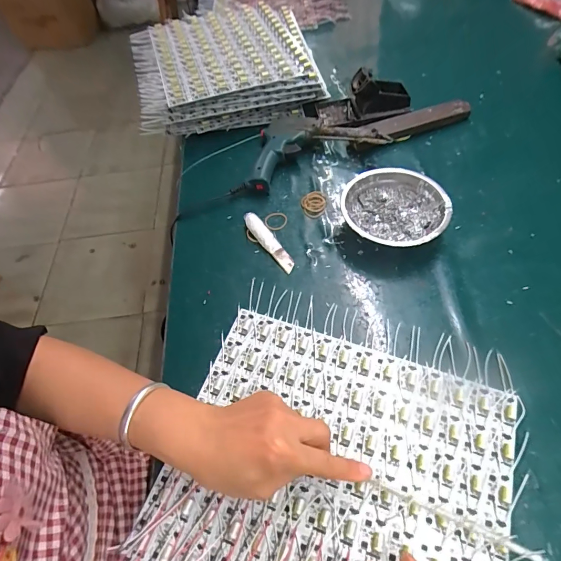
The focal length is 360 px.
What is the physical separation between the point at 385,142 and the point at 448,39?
89.8 cm

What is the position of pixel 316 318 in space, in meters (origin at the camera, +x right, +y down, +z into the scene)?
(0.040, 0.043, 0.402)

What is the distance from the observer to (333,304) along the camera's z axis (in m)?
0.409

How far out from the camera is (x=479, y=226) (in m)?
0.457

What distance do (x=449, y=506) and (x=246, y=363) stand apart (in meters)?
0.220

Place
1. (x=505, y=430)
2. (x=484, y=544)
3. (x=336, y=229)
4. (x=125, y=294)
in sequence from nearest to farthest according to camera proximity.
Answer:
(x=484, y=544) → (x=505, y=430) → (x=336, y=229) → (x=125, y=294)

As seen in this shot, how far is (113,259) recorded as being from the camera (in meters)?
1.434

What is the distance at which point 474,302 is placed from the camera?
398 millimetres

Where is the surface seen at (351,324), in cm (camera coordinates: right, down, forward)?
(7.8, 4.8, 39.5)

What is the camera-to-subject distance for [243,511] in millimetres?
309

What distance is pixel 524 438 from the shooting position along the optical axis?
31.9 cm

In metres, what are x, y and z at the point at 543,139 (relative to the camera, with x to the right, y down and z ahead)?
(0.383, -0.204, 0.522)

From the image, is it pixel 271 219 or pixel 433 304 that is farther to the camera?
pixel 271 219

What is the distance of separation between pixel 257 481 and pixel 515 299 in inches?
13.01

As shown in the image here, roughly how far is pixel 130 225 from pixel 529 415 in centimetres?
150.0

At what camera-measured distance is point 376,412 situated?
34.1 centimetres

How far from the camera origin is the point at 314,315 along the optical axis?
0.406 metres

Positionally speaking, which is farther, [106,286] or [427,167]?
[106,286]

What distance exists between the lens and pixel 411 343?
377mm

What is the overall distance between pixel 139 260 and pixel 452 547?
1360 millimetres

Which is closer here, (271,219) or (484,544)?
(484,544)

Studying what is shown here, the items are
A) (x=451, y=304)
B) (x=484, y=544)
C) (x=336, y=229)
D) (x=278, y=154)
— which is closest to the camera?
(x=484, y=544)

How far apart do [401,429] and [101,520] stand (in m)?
0.314
